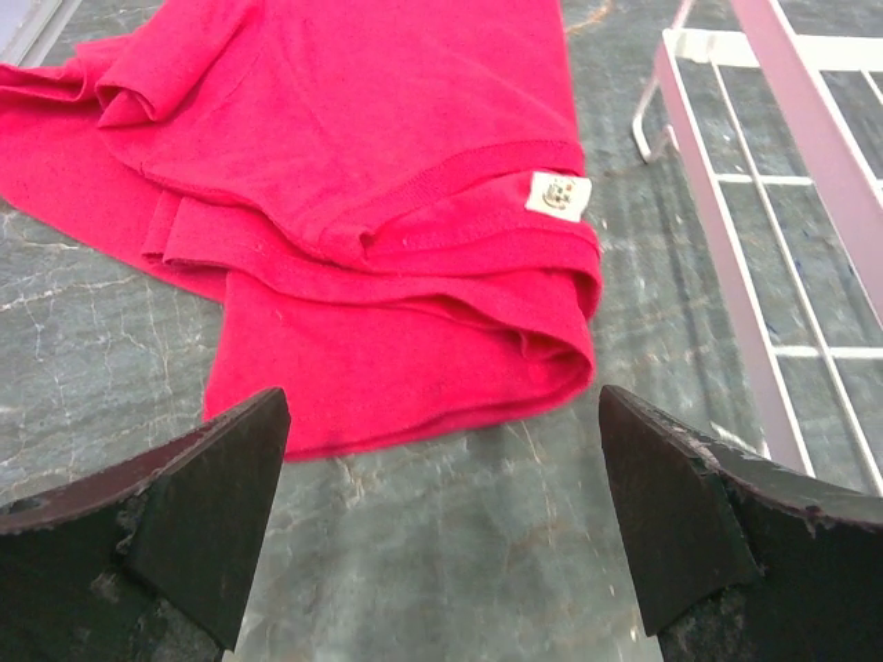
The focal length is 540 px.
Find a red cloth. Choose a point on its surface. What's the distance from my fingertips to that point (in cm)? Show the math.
Where the fingertips would meet: pixel (441, 400), depth ≈ 14.9 cm
Red cloth: pixel (318, 164), depth ≈ 26.0 cm
Ahead = object depth - fingertip depth = 26.0 - 14.9 = 11.1 cm
Right of the fingertips ≈ -6.1 cm
Down from the fingertips ≈ -9.9 cm
Straight-line distance = √(ahead² + right² + down²) = √(11.1² + (-6.1)² + (-9.9)²) = 16.1 cm
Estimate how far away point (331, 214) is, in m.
0.236
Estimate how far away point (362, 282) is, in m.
0.222
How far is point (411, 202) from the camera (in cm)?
25.1
